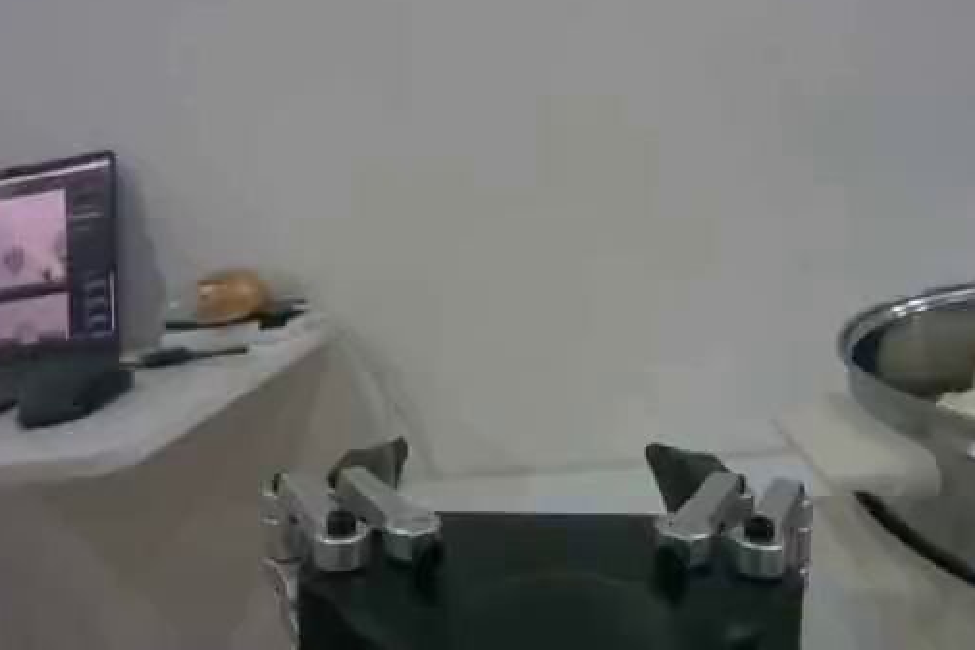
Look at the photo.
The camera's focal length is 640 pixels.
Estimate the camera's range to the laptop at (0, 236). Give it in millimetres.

803 millimetres

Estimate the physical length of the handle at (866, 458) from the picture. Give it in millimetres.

71 millimetres

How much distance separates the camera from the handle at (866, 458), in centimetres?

28.3 centimetres

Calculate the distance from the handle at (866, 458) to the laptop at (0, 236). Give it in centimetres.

96.5 centimetres

